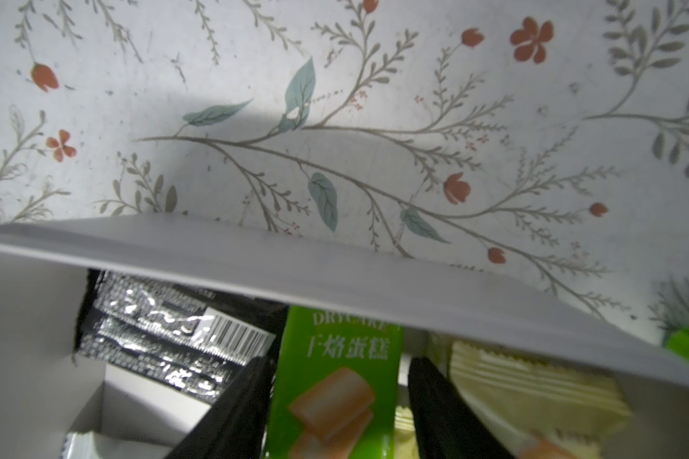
Lateral offset, tool tip to the green packet at pixel (336, 421)? Answer in centimetres.
Answer: 0.2 cm to the left
Lateral offset, tool tip to the black packet at pixel (180, 334)? Answer in centimetres.
Answer: 6.6 cm to the left
Lateral offset, tool tip to the storage box at pixel (46, 397)? Answer in centimetres.
Answer: 10.5 cm to the left
